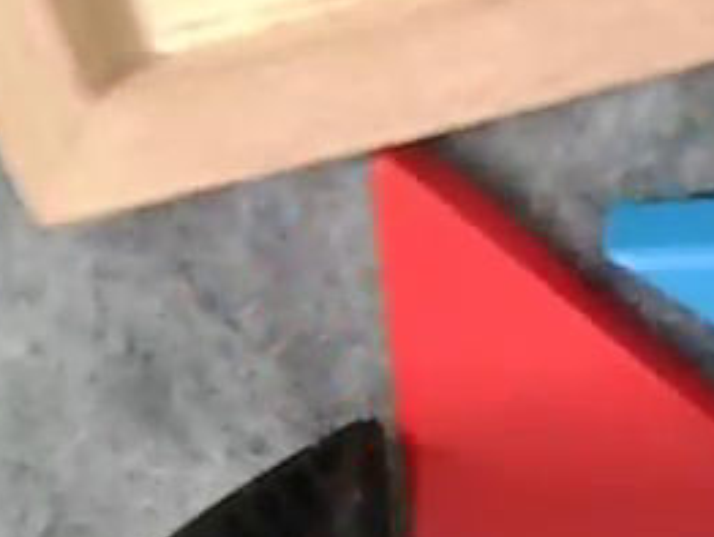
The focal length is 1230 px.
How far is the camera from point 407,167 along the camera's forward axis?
105 millimetres

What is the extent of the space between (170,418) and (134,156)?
34 millimetres

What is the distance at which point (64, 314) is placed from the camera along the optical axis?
0.124 meters

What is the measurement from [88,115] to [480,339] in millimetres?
39

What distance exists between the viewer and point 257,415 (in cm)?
12.7

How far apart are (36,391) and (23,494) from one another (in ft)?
0.043

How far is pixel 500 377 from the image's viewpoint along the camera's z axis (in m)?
0.111

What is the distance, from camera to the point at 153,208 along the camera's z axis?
118 mm

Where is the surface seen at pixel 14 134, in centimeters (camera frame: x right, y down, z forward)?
(-2.8, -1.1, 10.6)

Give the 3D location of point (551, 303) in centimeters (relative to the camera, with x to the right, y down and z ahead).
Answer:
(1.7, 0.3, 10.7)

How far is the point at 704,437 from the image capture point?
11.1cm

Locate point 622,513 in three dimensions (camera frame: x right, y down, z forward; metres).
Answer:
(0.025, 0.024, 0.116)

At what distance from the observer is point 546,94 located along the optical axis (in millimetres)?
99

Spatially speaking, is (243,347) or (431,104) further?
(243,347)

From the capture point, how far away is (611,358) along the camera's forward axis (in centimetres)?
10.9

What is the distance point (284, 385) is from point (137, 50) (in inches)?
1.46

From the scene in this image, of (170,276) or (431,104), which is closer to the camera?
(431,104)

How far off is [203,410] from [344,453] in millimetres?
18

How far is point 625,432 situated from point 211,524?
3.8 centimetres

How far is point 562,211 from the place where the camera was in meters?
0.113
